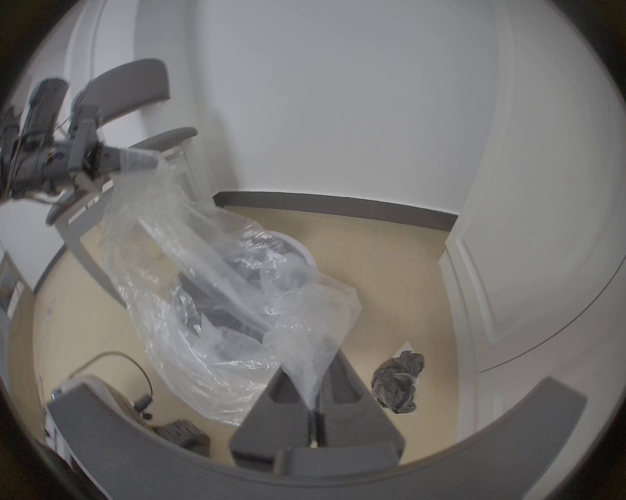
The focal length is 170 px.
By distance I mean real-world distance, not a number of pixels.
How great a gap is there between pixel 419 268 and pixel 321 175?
51.0 cm

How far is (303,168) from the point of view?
0.65 m

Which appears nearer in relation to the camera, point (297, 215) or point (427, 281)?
point (427, 281)

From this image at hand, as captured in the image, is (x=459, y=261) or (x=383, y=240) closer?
(x=459, y=261)

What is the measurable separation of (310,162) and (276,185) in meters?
0.20

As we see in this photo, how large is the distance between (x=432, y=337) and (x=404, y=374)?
243 millimetres

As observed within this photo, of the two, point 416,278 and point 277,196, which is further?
point 277,196

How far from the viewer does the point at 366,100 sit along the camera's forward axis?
0.42 metres

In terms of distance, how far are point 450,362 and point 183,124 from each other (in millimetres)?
1232

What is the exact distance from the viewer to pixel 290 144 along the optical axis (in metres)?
0.59

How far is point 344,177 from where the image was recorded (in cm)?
63.4

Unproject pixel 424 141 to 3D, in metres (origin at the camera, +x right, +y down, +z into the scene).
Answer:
(0.384, -0.376, 0.447)

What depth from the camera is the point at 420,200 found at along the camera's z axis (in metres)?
0.59

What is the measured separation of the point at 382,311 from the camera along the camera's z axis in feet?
1.36

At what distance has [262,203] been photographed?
82.9 cm

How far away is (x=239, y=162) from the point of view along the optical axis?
2.310ft

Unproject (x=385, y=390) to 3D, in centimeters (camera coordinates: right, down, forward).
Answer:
(10.6, 20.4, 19.0)

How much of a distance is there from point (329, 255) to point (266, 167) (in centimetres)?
48.0

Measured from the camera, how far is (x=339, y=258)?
56.4cm

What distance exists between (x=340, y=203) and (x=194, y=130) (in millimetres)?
588

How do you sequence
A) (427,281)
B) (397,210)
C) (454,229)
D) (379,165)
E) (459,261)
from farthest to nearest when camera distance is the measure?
(397,210) → (379,165) → (427,281) → (454,229) → (459,261)

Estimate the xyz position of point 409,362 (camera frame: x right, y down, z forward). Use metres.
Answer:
(0.140, 0.162, 0.196)

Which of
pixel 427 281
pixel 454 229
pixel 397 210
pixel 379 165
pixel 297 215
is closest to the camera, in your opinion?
pixel 454 229
